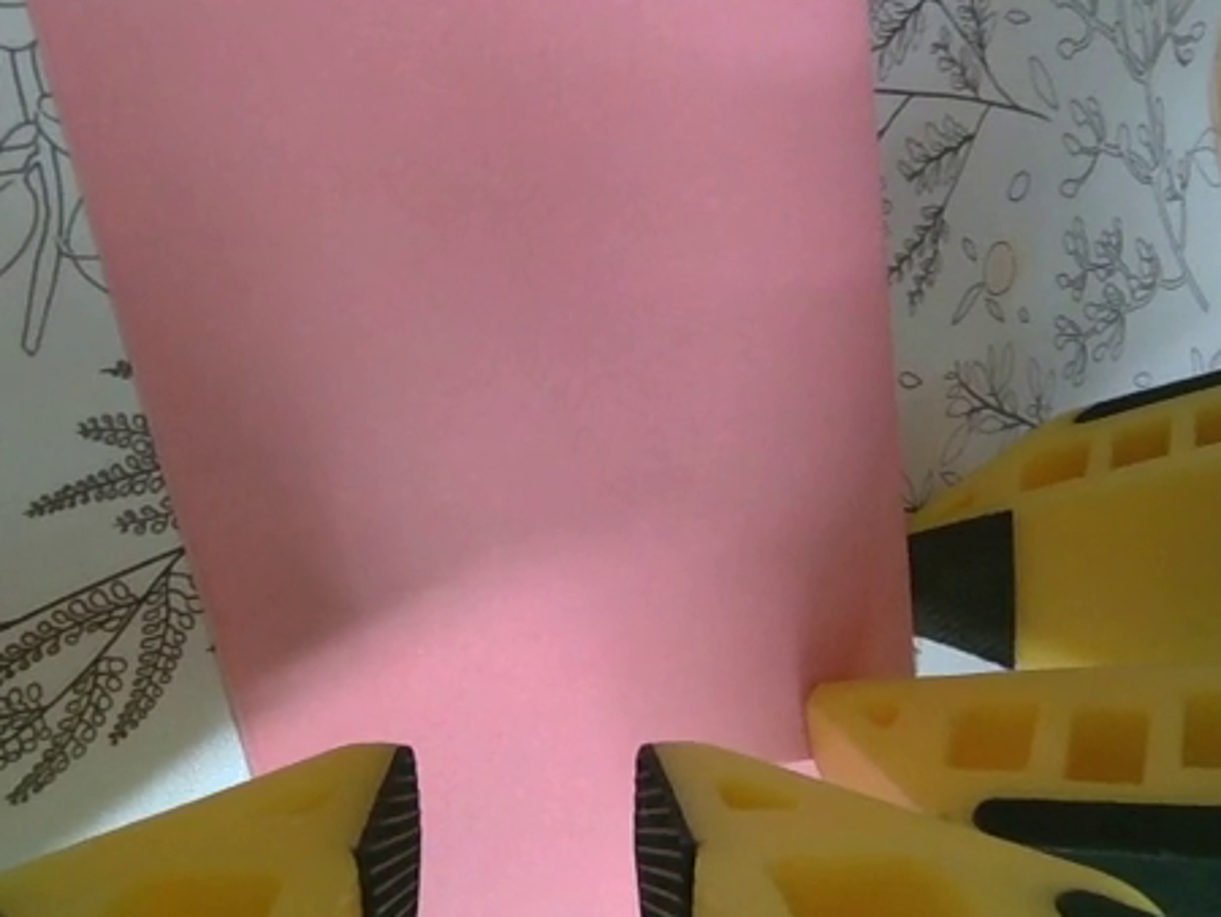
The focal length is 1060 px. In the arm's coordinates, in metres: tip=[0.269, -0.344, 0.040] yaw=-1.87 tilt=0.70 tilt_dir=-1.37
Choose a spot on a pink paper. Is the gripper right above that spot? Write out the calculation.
Pink paper: at (478, 169)
Going straight down, the gripper lands at: (388, 698)
Gap right in the image ≈ 0.011 m
Gap up in the image ≈ 0.056 m
Image right, in the arm's axes = (cos(yaw), sin(yaw)) = (cos(-1.87), sin(-1.87)) = (-0.295, -0.956)
Image up, in the arm's axes = (-sin(yaw), cos(yaw)) = (0.956, -0.295)
Move = gap right · image right + gap up · image up = 0.011 · (-0.295, -0.956) + 0.056 · (0.956, -0.295) = (0.050, -0.027) m
Goal = tip + move = (0.269, -0.344) + (0.050, -0.027) = (0.319, -0.371) m
Length of the move = √(0.050² + (-0.027)²) = 0.057 m
Lined up (within 0.02 m)? 0.057 ≥ 0.02, so no
